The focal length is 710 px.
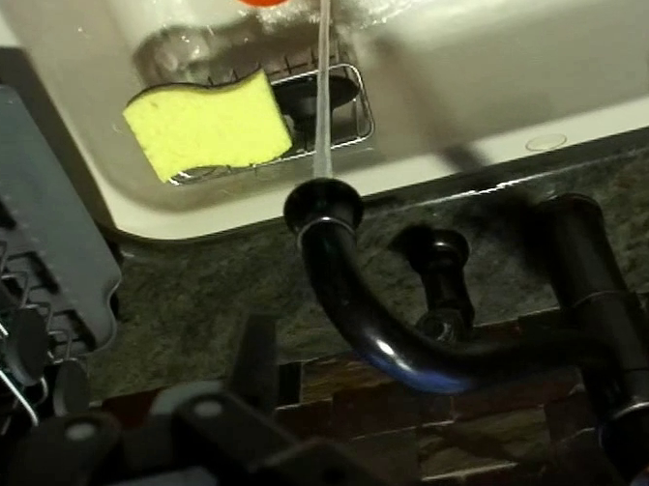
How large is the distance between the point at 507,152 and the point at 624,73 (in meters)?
0.136

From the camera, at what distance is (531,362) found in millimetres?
339

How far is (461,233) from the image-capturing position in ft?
1.830

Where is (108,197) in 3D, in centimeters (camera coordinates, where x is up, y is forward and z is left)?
(3.7, 57.7, 17.4)

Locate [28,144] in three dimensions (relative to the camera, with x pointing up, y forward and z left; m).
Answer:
(0.066, 0.483, 0.199)

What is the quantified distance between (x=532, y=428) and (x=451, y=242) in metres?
0.153

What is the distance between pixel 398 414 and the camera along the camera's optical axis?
56.9 cm

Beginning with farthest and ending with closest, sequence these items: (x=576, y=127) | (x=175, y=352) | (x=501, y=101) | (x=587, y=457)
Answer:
(x=175, y=352) → (x=501, y=101) → (x=576, y=127) → (x=587, y=457)

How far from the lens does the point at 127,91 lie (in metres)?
0.647

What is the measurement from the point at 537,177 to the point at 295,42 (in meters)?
0.282

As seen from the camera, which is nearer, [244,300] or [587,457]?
[587,457]

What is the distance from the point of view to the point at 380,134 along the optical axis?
59.5 cm

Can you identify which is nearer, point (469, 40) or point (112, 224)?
point (112, 224)

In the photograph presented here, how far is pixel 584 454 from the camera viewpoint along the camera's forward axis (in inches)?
19.34

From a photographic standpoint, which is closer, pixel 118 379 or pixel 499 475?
pixel 499 475

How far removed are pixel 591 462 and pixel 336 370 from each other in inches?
9.01

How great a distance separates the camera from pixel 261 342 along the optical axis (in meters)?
0.142

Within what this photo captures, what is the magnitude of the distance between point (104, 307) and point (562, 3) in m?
0.487

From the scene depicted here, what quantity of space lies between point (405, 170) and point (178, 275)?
20.5 centimetres

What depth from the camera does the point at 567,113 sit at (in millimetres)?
551

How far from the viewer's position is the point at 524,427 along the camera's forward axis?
0.523 meters

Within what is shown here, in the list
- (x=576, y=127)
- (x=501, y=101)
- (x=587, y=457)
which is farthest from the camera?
(x=501, y=101)

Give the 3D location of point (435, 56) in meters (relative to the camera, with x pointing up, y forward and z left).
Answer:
(0.171, 0.655, -0.102)
